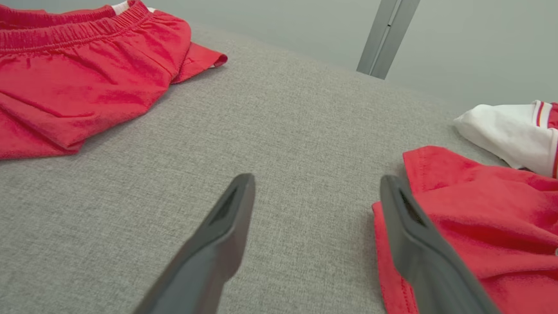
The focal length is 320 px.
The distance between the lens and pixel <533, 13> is 60.3 cm.
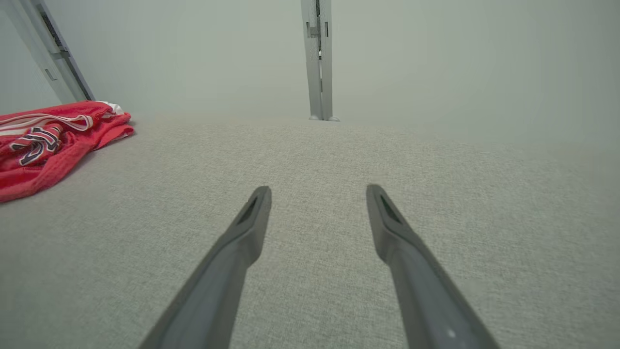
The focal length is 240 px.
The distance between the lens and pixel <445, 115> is 67.0 cm.
